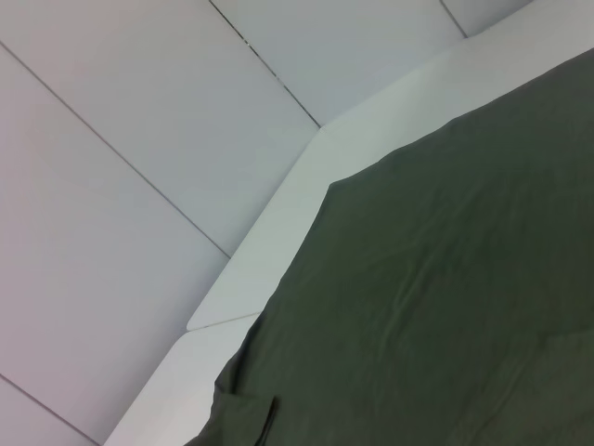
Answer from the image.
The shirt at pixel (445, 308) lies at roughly 48.8 cm from the camera.
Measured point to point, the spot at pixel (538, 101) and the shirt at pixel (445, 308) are 30.2 cm apart.
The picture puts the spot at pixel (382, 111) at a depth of 105.5 cm.
